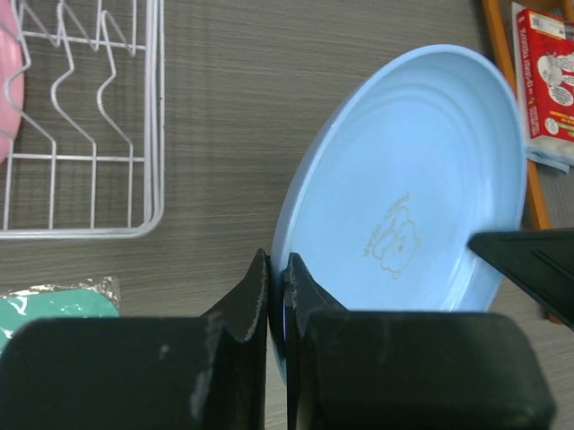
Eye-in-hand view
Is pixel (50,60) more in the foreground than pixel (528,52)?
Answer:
Yes.
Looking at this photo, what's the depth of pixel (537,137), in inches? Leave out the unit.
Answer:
18.0
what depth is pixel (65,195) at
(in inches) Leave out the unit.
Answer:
12.0
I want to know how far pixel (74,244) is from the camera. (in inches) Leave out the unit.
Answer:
11.9
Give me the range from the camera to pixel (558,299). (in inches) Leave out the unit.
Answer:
8.4
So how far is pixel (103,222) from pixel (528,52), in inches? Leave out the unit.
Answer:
22.7
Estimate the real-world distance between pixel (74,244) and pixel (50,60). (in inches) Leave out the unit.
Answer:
6.8
